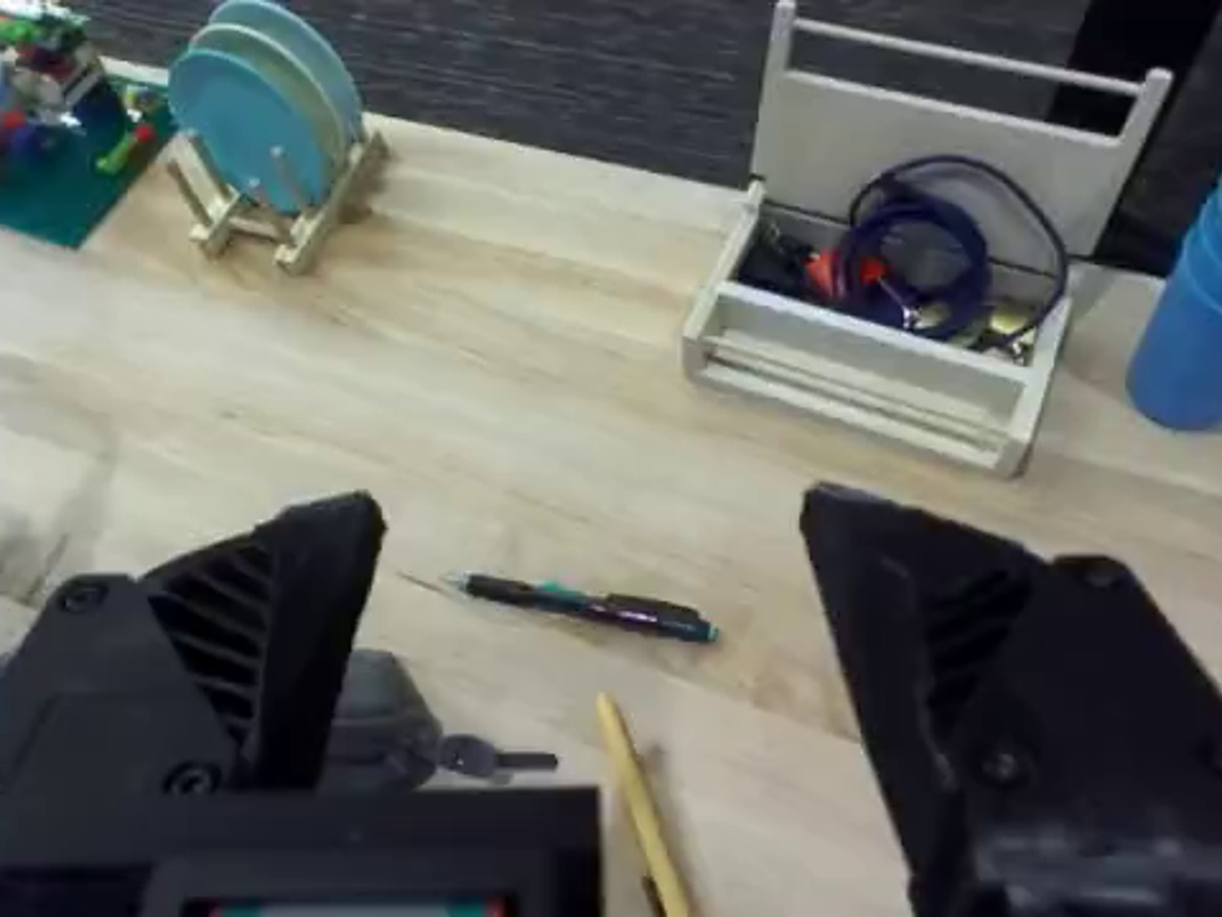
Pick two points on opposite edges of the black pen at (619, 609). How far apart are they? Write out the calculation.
True size: about 13.2 cm
Edge pixels: (465, 579), (717, 629)
Size in pixels = sqrt((717 - 465)^2 + (629 - 579)^2) = 257 px
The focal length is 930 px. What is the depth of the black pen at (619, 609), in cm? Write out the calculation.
Distance = focal length * true size / size in pixels = 930 * 13.2 / 257 = 47.8 cm
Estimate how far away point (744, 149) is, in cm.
183.4
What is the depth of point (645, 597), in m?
0.479
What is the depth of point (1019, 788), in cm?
10.7
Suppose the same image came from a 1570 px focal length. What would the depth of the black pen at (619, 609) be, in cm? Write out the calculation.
Distance = focal length * true size / size in pixels = 1570 * 13.2 / 257 = 80.6 cm
